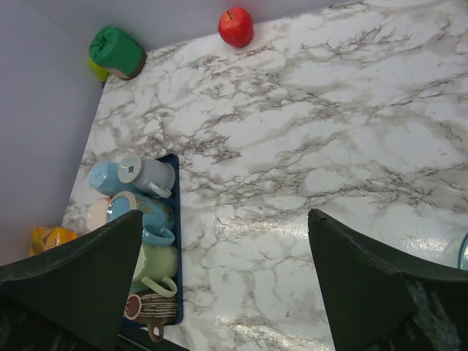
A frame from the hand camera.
(1) If a crop mistakenly cut the brown mug at column 153, row 310 out of the photo, which half was removed, right or left?
[a] left [b] right
Solution: a
(2) Which gripper side, left or right, should face away from the brown mug at column 153, row 310 for a sideways push, as the camera sees it?
[a] right [b] left
Solution: a
(3) Where, right or left, would the green mug at column 156, row 263 be in a left-right mirrored copy of the picture?
[a] right [b] left
Solution: a
